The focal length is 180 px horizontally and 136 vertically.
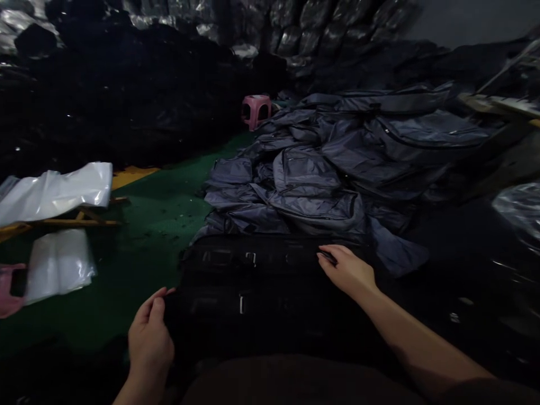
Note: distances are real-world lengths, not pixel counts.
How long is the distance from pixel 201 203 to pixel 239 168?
1.698ft

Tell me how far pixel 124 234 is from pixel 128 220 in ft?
0.46

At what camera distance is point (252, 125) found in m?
2.28

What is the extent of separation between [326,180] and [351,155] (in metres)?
0.22

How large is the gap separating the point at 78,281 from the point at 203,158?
1.36m

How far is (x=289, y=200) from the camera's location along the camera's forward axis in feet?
3.46

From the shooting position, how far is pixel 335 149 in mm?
1143

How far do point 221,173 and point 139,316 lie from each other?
1278mm

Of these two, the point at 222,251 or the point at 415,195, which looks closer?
the point at 222,251

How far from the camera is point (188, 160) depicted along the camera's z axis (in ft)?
4.97

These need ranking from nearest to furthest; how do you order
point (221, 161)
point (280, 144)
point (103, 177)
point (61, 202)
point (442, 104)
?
point (61, 202), point (103, 177), point (442, 104), point (280, 144), point (221, 161)

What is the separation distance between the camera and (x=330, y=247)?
1.354ft

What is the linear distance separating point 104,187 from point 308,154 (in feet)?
3.95

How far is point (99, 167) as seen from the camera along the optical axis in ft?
2.89

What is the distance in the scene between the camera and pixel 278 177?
1.17 m

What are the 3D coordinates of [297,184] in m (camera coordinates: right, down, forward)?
(0.152, -0.140, 1.078)

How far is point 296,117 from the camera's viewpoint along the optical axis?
140.7 centimetres

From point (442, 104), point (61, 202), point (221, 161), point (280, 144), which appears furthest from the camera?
point (221, 161)

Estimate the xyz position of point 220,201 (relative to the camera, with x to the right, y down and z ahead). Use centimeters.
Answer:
(-32.2, -1.3, 111.2)

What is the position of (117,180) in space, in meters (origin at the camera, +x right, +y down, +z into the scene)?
(-1.350, -0.266, 1.394)

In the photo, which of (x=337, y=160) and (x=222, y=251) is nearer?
(x=222, y=251)

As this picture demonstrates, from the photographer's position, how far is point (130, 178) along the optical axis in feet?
4.61
